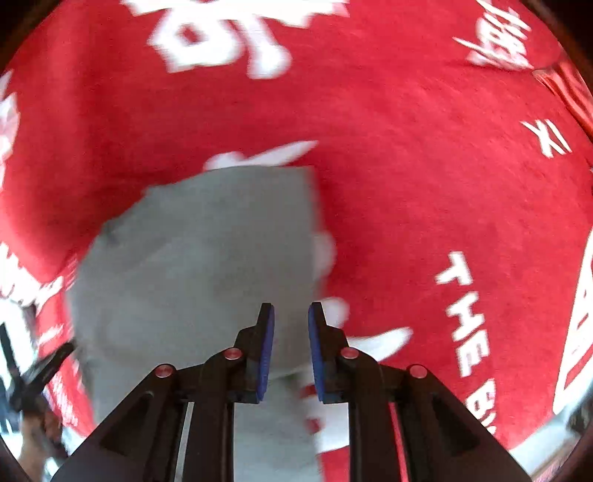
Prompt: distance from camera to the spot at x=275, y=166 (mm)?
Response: approx. 187 mm

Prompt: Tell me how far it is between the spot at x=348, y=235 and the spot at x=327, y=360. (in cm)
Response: approx. 10.8 cm

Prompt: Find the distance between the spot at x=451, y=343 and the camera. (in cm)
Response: approx. 13.7 cm

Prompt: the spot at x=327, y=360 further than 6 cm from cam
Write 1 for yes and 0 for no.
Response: 1

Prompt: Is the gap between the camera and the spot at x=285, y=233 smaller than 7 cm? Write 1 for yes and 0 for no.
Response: 0

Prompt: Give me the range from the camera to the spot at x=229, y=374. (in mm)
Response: approx. 69 mm

